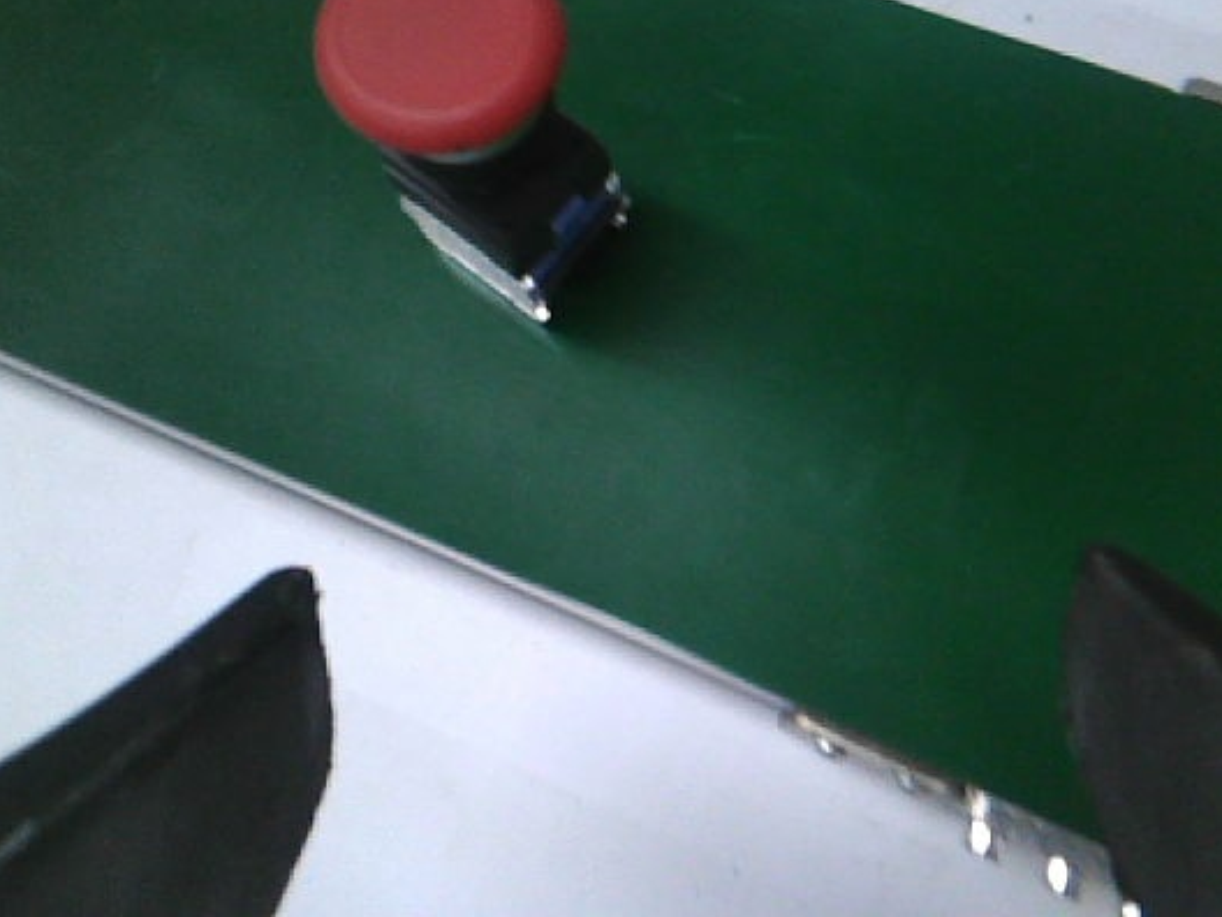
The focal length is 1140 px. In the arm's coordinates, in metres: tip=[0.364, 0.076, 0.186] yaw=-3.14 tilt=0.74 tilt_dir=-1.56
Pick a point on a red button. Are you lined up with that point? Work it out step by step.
Red button: pixel (443, 31)
Where the gripper would land if it went straight down: (727, 733)
Error right in the picture ≈ -0.038 m
Error up in the picture ≈ 0.090 m
Picture right, in the arm's axes = (cos(yaw), sin(yaw)) = (cos(-3.14), sin(-3.14)) = (-1.000, -0.002)
Picture up, in the arm's axes = (-sin(yaw), cos(yaw)) = (0.002, -1.000)
Move = error right · picture right + error up · picture up = -0.038 · (-1.000, -0.002) + 0.090 · (0.002, -1.000) = (0.038, -0.090) m
New position = tip + move = (0.364, 0.076) + (0.038, -0.090) = (0.402, -0.014) m
Distance to move = √(0.038² + (-0.090)²) = 0.098 m
Lined up (within 0.02 m)? 0.098 ≥ 0.02, so no
